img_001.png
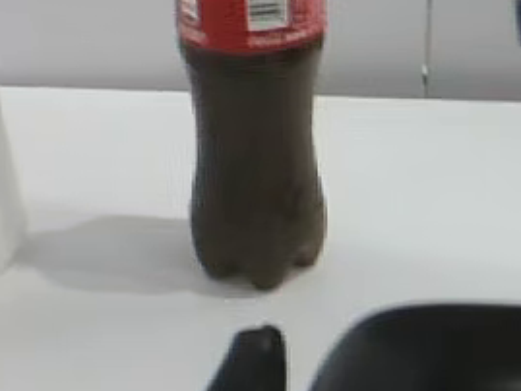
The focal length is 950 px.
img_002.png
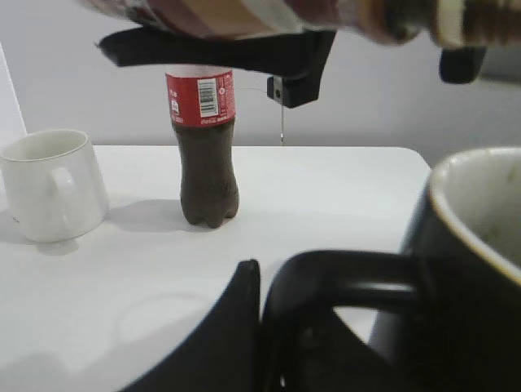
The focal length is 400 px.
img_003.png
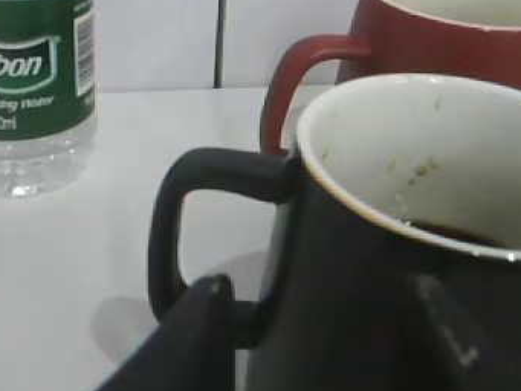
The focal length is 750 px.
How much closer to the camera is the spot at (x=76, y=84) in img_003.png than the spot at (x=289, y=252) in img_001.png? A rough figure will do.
0.13 metres.
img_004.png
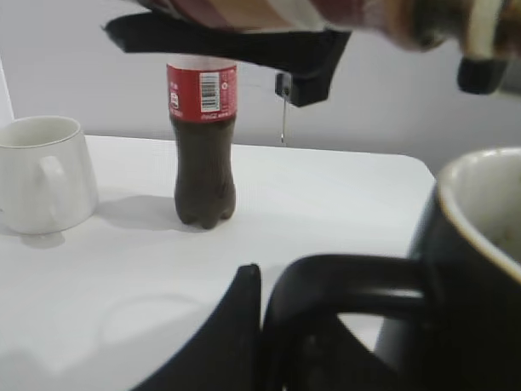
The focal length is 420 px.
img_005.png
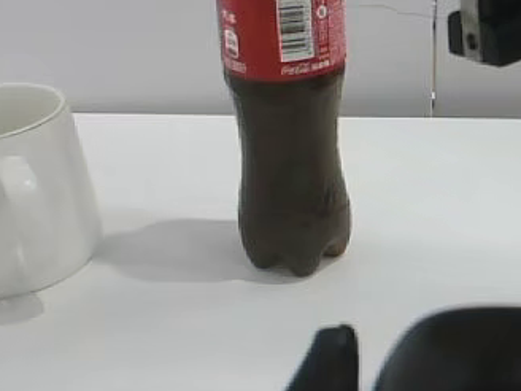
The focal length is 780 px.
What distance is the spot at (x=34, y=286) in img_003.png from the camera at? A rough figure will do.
Approximately 0.25 metres.
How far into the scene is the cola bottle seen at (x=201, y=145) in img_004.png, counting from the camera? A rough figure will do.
Approximately 0.37 metres.
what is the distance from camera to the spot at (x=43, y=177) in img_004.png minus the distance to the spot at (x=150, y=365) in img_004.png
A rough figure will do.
Approximately 0.09 metres.
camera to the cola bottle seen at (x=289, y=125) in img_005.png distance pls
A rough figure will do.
Approximately 0.38 metres.
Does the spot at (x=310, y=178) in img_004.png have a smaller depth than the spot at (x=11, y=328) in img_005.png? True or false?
False.
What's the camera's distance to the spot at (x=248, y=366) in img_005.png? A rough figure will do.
Approximately 0.36 metres.
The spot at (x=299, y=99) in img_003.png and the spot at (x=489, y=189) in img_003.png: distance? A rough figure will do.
Approximately 0.19 metres.
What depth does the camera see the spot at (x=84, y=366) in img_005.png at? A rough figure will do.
Approximately 0.37 metres.
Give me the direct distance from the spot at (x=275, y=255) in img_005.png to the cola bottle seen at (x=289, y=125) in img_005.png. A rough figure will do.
Approximately 0.07 metres.
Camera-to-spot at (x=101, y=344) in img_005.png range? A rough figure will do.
Approximately 0.38 metres.
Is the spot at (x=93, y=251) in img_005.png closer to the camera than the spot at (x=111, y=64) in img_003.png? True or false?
False.
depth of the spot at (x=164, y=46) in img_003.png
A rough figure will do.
Approximately 0.37 metres.
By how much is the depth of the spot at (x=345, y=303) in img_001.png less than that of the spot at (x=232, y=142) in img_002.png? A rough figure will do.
0.23 metres.
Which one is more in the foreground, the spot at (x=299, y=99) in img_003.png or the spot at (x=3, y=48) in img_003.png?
The spot at (x=3, y=48) in img_003.png.
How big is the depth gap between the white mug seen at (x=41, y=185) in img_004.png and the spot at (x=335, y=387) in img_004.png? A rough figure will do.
Approximately 0.30 metres.
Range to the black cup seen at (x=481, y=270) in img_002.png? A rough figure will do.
Approximately 0.06 metres.
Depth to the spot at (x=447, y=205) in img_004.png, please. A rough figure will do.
Approximately 0.08 metres.
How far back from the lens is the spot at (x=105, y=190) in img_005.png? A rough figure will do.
Approximately 0.52 metres.
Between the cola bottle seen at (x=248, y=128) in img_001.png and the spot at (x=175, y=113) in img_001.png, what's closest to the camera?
The cola bottle seen at (x=248, y=128) in img_001.png.
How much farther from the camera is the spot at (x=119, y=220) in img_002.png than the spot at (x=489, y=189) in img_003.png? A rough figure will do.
0.22 metres.
